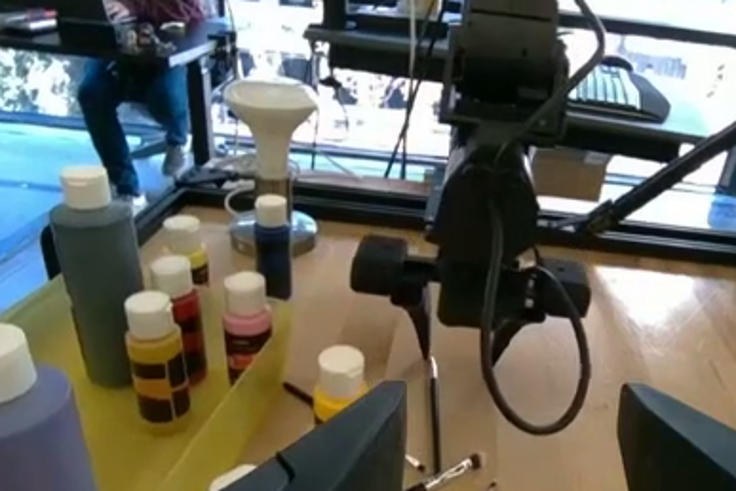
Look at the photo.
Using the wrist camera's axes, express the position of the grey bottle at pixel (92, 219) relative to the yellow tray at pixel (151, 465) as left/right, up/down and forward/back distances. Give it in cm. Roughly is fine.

left: 4 centimeters, up: 16 centimeters, back: 0 centimeters

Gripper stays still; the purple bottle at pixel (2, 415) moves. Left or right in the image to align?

right

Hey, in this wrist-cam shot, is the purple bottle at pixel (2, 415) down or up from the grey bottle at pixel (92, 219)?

down

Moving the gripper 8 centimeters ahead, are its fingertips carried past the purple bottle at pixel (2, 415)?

no

